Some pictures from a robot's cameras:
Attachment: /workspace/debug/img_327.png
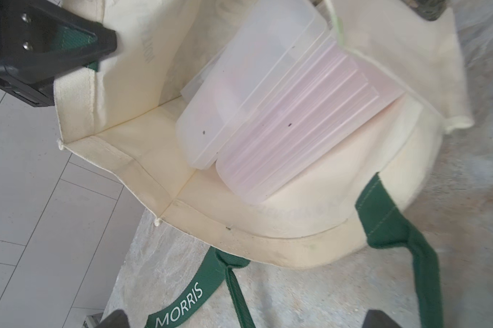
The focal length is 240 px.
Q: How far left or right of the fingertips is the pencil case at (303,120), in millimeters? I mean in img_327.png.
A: right 52 mm
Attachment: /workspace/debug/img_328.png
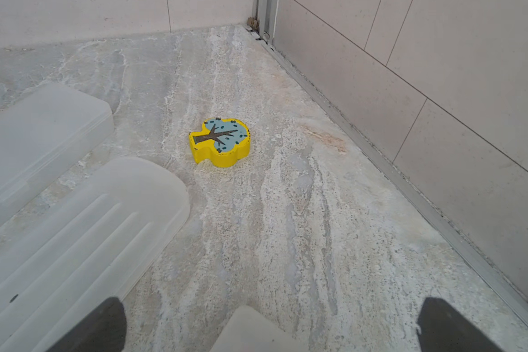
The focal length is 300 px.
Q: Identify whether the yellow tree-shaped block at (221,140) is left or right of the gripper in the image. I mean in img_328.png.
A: left
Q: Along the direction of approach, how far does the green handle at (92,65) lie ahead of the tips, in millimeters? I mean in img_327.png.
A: about 172 mm
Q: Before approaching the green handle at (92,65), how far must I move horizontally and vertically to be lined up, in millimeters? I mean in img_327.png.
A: left 140 mm, then up 76 mm
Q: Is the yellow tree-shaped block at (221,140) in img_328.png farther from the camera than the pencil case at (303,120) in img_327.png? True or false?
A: true
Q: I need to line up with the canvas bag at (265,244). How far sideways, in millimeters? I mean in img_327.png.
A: right 18 mm
